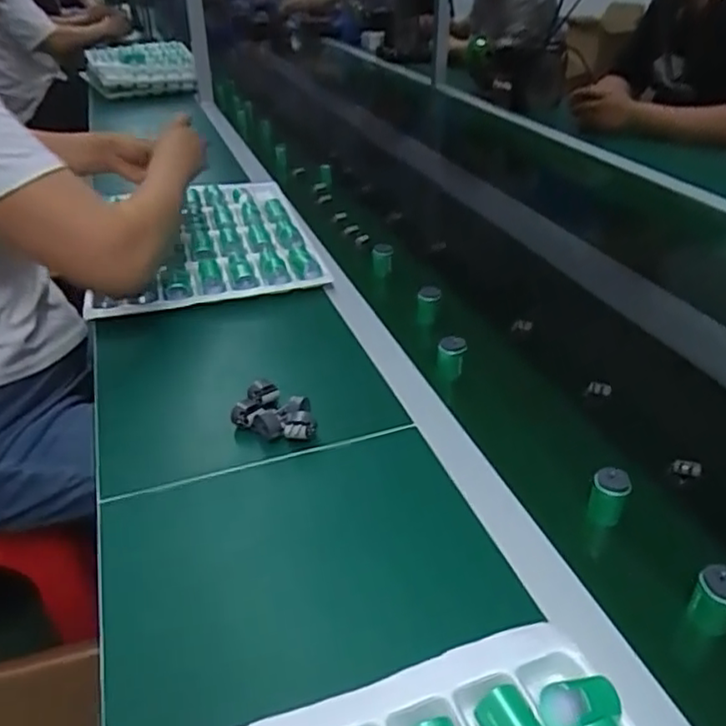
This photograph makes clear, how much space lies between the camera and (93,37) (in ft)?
7.369

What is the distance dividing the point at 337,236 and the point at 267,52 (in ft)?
6.602

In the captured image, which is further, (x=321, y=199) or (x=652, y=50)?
(x=652, y=50)

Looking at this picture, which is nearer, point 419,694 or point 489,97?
point 419,694

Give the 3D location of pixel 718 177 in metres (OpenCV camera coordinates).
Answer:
(0.737, -0.386, 1.362)

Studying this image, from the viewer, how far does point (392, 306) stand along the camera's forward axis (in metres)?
0.954

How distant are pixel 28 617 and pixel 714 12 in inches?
72.05

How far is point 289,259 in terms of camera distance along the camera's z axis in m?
0.892

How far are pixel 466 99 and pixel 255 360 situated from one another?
109.4cm

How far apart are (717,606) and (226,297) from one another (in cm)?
62.4

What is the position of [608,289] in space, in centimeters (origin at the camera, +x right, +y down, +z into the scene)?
(51.4, -15.5, 137.1)

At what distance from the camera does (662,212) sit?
1.580 m

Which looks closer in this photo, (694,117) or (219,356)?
(219,356)

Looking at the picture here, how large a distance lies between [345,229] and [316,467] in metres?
0.481

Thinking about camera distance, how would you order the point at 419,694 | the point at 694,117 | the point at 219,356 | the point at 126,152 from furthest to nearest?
1. the point at 694,117
2. the point at 126,152
3. the point at 219,356
4. the point at 419,694

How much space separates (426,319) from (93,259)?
0.387 metres

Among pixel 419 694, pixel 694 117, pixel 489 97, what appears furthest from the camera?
pixel 489 97

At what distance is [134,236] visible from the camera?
70.8 centimetres

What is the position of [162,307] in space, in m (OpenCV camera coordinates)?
(-0.256, -0.071, 0.837)

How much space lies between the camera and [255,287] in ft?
2.762

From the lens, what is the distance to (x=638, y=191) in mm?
1525

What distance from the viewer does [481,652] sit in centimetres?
41.6

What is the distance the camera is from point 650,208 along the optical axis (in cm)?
157.5
